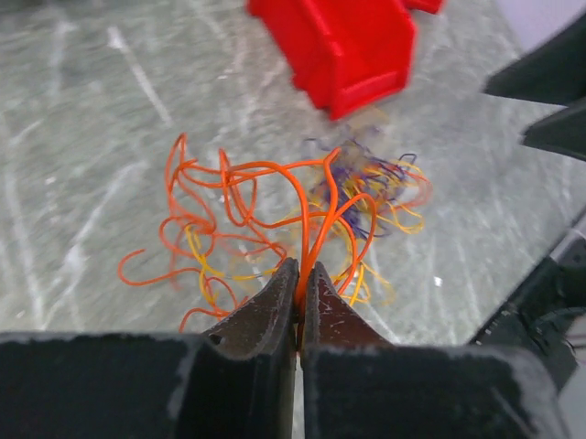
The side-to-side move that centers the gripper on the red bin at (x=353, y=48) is 3.9 cm to the right.
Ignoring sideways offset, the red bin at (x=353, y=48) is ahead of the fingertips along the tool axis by 36.9 cm.
